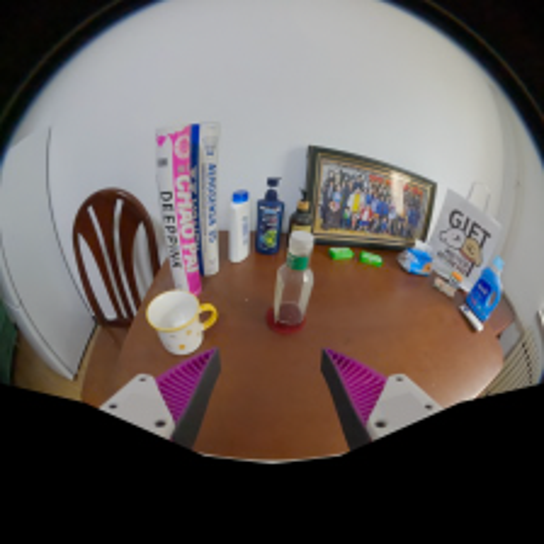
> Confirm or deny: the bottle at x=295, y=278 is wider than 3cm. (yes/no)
Yes.
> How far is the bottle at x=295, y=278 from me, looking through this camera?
Around 35.7cm.
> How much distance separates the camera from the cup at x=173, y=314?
Depth: 38.8cm.
